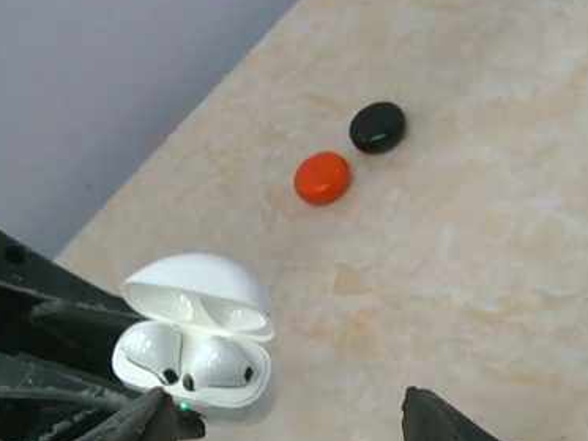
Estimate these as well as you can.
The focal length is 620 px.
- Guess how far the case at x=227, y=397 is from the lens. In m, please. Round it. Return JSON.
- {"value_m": 0.17}
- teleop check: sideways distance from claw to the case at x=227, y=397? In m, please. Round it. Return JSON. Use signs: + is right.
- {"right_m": -0.02}
